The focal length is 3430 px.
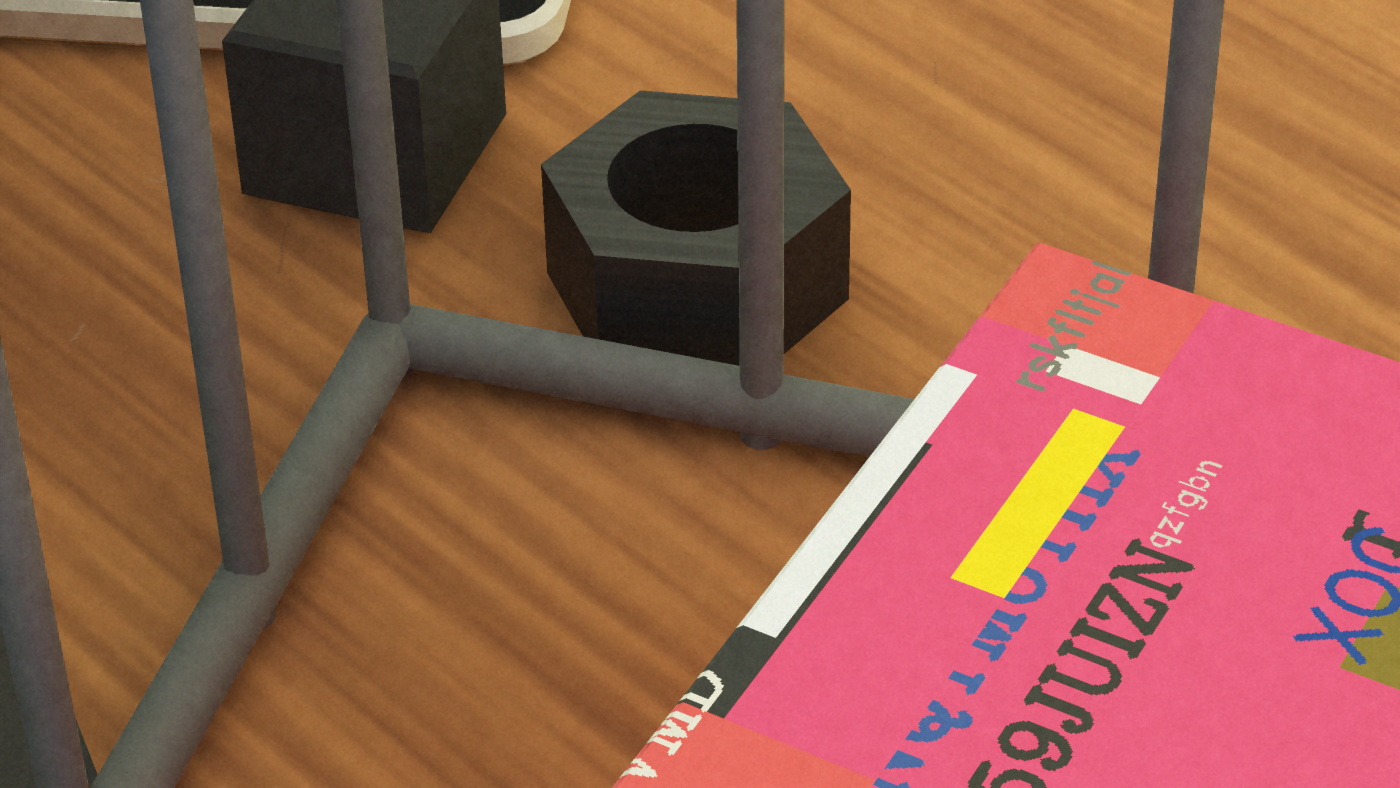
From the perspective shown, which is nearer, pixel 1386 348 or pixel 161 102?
pixel 161 102

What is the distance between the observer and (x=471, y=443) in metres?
0.47

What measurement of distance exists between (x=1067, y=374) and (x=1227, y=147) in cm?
16.0

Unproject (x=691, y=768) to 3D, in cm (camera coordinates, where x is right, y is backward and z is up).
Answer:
(-0.1, -33.0, -3.6)

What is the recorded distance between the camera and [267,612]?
44.1cm

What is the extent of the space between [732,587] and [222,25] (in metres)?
0.14

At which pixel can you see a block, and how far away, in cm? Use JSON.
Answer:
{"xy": [312, 110], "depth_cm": 50.0}

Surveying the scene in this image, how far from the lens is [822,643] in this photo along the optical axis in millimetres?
342

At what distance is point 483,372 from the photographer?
0.48 metres

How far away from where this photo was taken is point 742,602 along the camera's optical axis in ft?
1.48

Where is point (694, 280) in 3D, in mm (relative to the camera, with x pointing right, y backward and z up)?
(-1, -473, 16)

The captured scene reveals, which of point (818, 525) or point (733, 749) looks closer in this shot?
point (733, 749)

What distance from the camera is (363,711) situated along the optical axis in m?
0.44

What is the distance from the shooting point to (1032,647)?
342 mm

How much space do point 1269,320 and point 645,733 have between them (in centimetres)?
10.2

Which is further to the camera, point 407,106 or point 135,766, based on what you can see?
point 407,106

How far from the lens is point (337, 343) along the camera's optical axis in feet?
1.61

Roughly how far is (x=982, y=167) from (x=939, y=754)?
7.95 inches
